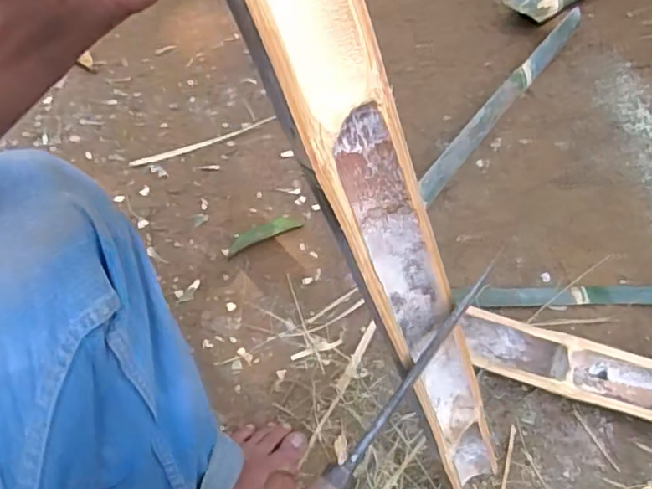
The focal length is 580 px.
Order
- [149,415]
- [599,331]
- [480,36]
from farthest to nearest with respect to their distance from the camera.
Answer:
[480,36]
[599,331]
[149,415]

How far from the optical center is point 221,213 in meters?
0.924

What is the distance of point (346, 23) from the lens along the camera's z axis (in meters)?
0.310

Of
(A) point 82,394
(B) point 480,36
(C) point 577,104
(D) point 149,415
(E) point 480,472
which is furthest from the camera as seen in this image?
(B) point 480,36

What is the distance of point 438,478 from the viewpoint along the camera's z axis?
0.651 metres

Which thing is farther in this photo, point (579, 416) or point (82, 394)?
point (579, 416)

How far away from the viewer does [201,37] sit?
1.247 m

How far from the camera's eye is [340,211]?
0.327 meters

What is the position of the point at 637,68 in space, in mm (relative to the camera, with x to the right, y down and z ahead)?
(582, -326, 1084)

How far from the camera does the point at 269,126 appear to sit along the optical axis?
102.2cm

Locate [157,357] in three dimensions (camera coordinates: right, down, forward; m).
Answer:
(-0.137, 0.095, 0.489)

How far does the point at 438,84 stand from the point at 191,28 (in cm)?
51.2

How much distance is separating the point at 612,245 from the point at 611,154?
0.192 m

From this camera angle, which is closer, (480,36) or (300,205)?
(300,205)

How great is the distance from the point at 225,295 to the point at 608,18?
3.069ft

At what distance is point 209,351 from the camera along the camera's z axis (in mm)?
787

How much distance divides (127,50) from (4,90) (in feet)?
3.276

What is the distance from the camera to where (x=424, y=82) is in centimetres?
109.1

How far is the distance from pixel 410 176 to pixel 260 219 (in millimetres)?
561

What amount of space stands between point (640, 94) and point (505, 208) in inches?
15.21

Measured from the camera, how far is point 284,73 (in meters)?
0.278

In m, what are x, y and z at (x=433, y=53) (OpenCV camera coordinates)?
(0.209, -0.361, 1.155)

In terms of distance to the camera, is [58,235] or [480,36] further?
[480,36]
